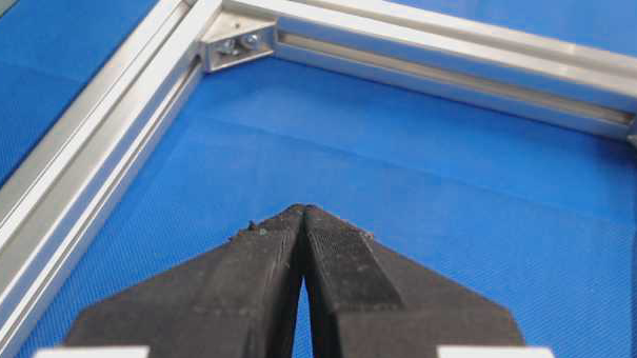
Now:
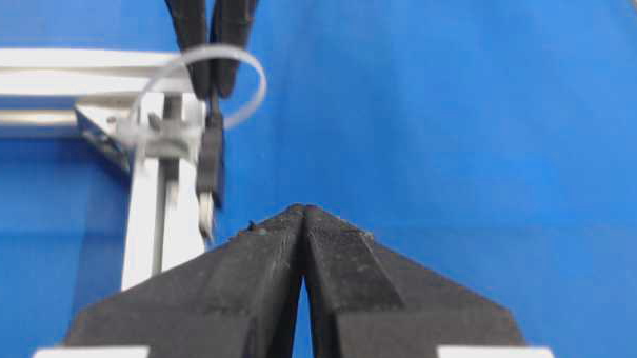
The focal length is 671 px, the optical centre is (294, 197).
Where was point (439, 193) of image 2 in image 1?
out of view
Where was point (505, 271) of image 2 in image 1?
out of view
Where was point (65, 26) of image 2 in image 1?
[581, 31]
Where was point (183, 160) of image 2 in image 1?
out of view
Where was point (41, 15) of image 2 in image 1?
[557, 16]
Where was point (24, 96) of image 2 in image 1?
[593, 88]
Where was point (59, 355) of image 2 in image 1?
on the gripper
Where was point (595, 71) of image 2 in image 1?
out of view
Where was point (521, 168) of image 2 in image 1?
out of view
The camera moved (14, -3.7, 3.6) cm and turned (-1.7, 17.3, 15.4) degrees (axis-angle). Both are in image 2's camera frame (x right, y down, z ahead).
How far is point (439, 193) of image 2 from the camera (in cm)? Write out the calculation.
Same point in image 1: out of view, so can't triangulate
Estimated depth: about 31.5 cm
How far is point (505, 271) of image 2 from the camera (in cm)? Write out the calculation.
Same point in image 1: out of view, so can't triangulate
Estimated depth: about 28.8 cm
